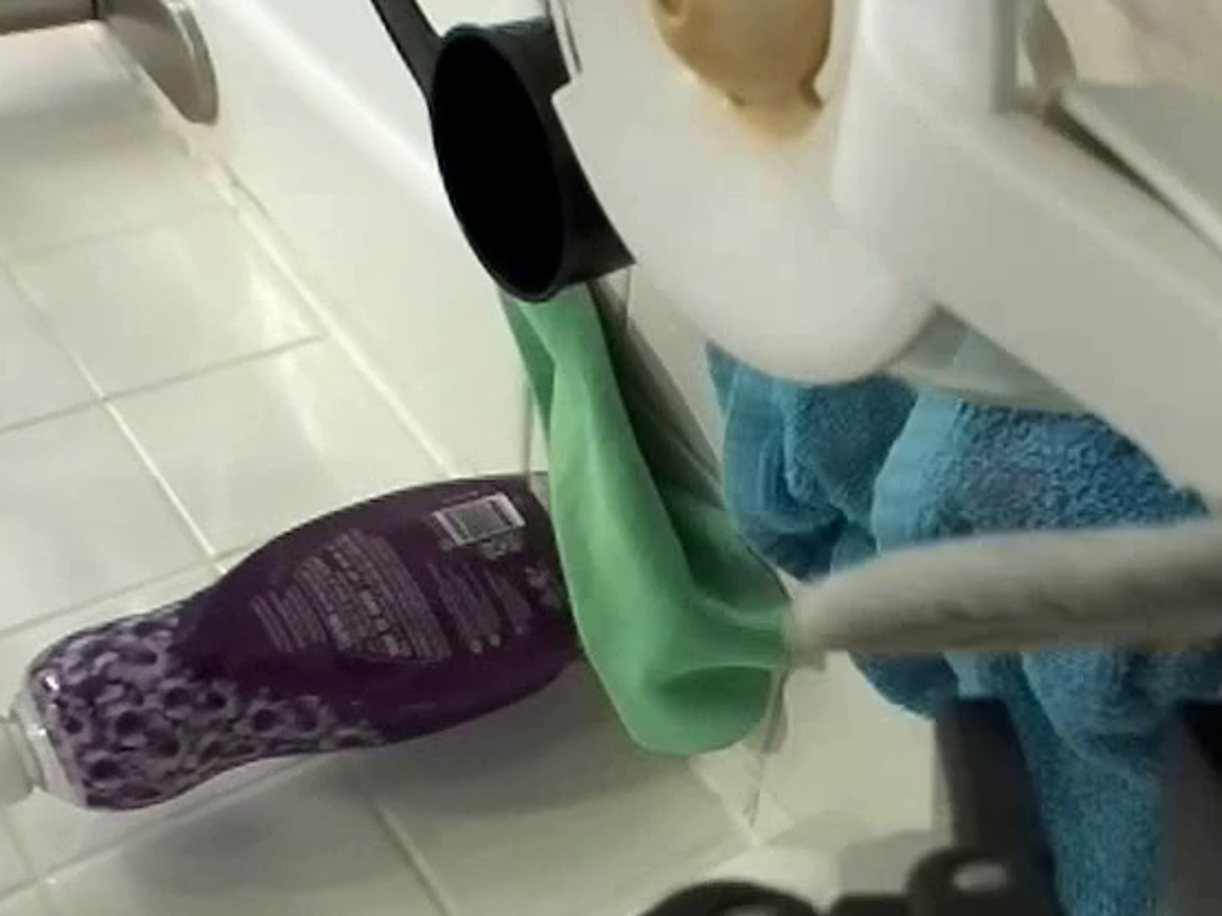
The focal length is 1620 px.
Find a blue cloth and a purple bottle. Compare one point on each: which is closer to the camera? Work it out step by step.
Blue cloth: pixel (868, 463), depth ≈ 39.5 cm
Purple bottle: pixel (379, 628), depth ≈ 56.2 cm
Compare the depths: 39.5 < 56.2
Closer: blue cloth
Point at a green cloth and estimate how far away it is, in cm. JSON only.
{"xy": [672, 584], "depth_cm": 49.6}
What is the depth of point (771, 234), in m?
0.211
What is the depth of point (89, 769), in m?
0.526
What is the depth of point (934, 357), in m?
0.197
